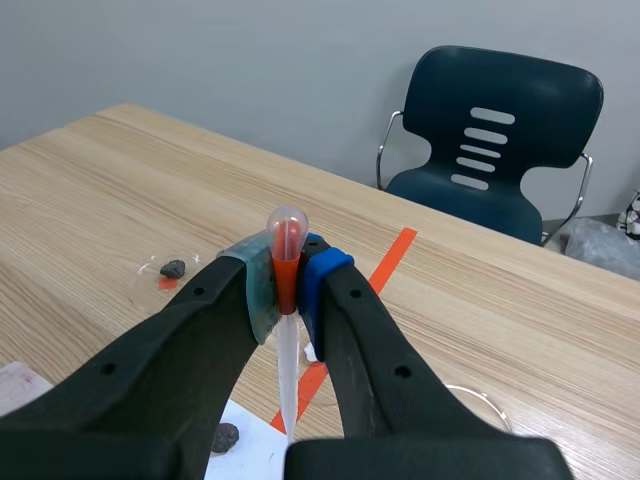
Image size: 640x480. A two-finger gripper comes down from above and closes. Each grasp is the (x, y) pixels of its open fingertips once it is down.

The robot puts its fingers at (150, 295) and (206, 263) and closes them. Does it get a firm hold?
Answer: No

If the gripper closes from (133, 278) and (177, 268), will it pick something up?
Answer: No

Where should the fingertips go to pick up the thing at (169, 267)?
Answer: [[147, 291], [202, 259]]

